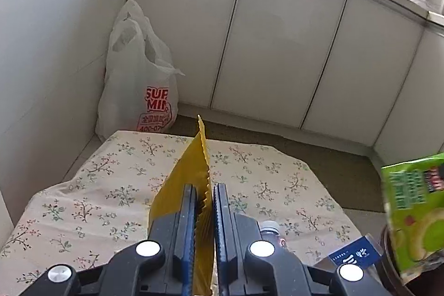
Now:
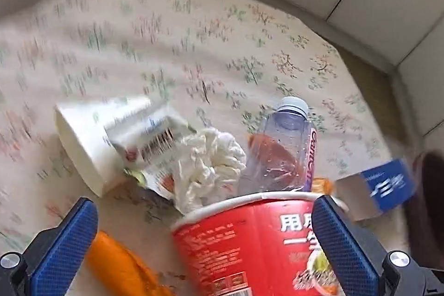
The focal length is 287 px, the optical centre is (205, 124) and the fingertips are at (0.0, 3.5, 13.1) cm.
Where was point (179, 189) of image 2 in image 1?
[204, 290]
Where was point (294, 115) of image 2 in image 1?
[271, 234]
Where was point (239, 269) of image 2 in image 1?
out of view
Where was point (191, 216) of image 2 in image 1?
out of view
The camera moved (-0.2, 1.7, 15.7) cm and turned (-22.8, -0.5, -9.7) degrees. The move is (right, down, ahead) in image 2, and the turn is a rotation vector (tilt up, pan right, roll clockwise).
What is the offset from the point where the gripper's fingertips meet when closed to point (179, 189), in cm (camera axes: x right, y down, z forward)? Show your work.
Match in image 1: (204, 290)
Lens distortion: too large to triangulate
Estimated depth ≈ 20.4 cm
Right of the camera = (x - centre x) · depth / focal length = (179 - 205) · 20.4 / 287 = -1.8 cm
Down from the camera = (y - centre y) · depth / focal length = (189 - 124) · 20.4 / 287 = 4.6 cm
From the fingertips = (right, down, depth) - fingertips = (-1.8, 4.6, 20.4) - (0.0, 3.5, 13.1) = (-1.8, 1.1, 7.3) cm
Between the fingers? no
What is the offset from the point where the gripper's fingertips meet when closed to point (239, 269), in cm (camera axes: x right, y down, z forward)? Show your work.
Match in image 1: out of view, so can't triangulate
Estimated depth ≈ 16.8 cm
Right of the camera ≈ 2.3 cm
Down from the camera ≈ 9.4 cm
From the fingertips = (right, down, depth) - fingertips = (2.3, 9.4, 16.8) - (0.0, 3.5, 13.1) = (2.3, 5.9, 3.7) cm
Between the fingers? no
